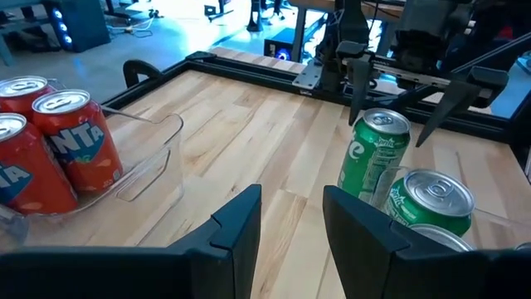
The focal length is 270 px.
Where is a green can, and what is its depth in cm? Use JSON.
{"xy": [380, 135], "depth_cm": 27.2}
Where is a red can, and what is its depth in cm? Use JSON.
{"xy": [69, 119], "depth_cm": 28.6}
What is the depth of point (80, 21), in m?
3.153
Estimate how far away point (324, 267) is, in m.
0.300
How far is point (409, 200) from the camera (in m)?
0.218
